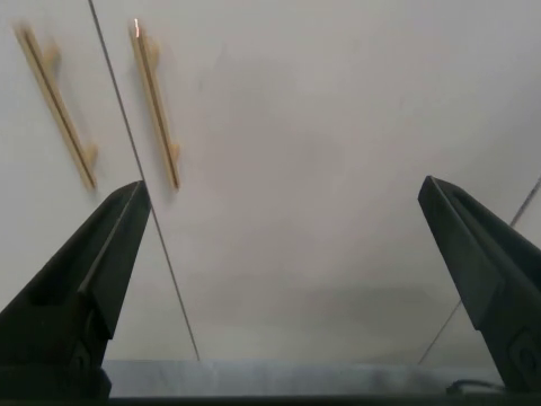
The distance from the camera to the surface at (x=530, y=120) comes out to 323 mm.
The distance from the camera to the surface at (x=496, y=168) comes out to 361 mm.
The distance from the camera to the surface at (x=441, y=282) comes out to 505 mm.
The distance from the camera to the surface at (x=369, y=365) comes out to 807 mm.
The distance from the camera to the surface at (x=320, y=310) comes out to 560 mm.
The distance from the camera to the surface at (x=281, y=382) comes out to 785 mm.
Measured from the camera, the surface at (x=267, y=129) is 322 mm away.
